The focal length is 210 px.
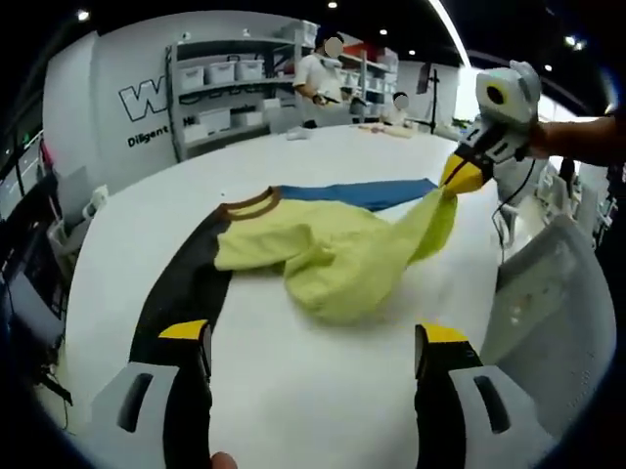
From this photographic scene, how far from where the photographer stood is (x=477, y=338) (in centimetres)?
17.0

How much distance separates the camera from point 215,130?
191.5 cm

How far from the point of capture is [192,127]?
1570 mm

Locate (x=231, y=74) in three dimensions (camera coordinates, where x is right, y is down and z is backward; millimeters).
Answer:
(-888, -1652, -1541)

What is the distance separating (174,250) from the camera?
303 millimetres

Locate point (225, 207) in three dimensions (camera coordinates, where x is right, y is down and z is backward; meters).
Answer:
(-0.184, -0.053, -0.388)

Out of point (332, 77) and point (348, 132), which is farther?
point (332, 77)

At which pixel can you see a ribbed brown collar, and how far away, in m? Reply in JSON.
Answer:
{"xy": [247, 203], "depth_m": 0.411}

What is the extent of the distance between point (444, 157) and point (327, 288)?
3.220 ft

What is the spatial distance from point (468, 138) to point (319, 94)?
1.48m

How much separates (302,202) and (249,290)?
221mm

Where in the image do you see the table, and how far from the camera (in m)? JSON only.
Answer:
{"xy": [294, 381], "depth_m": 0.157}

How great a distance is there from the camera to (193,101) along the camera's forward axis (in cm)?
179.8

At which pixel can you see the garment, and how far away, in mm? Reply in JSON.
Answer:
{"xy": [333, 259], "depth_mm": 256}

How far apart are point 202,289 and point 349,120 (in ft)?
5.77

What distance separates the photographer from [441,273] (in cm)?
26.1

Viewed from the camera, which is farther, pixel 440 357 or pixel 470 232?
pixel 470 232

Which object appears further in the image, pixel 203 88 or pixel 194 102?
pixel 194 102

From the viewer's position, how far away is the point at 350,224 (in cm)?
35.5

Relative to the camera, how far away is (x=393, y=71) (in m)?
3.45
